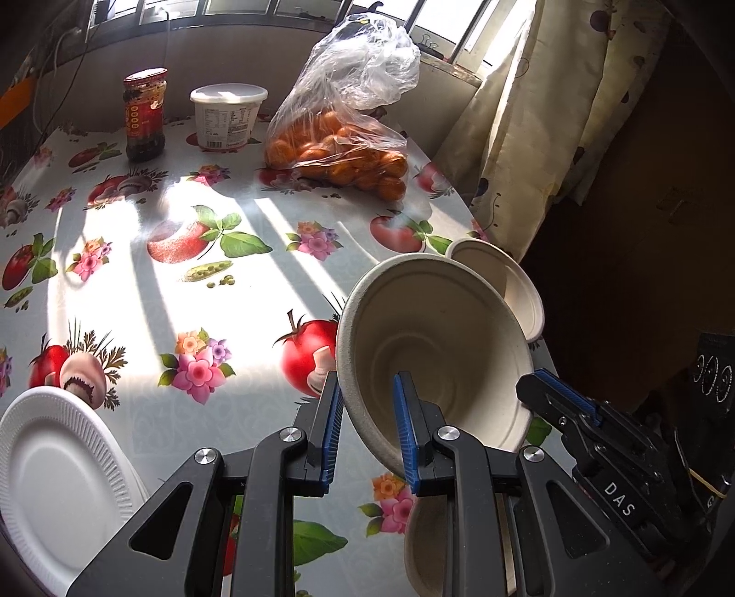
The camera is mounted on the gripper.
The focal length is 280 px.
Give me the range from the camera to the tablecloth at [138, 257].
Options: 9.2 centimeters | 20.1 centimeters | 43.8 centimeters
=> 20.1 centimeters
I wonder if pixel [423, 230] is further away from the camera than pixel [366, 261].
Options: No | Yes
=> Yes
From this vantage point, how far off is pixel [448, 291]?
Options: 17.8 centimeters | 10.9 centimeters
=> 17.8 centimeters
